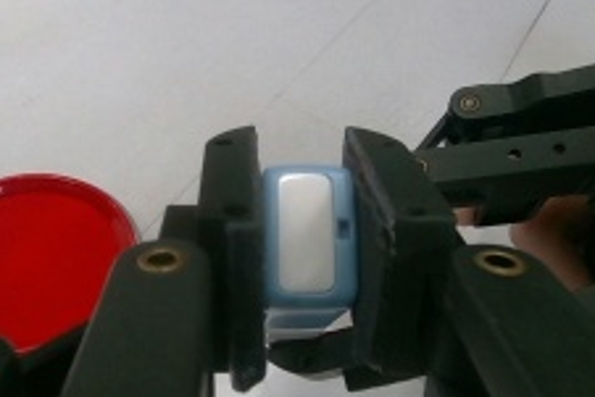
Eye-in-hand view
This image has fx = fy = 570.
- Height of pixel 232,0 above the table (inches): 0.0
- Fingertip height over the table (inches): 4.4
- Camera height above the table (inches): 7.7
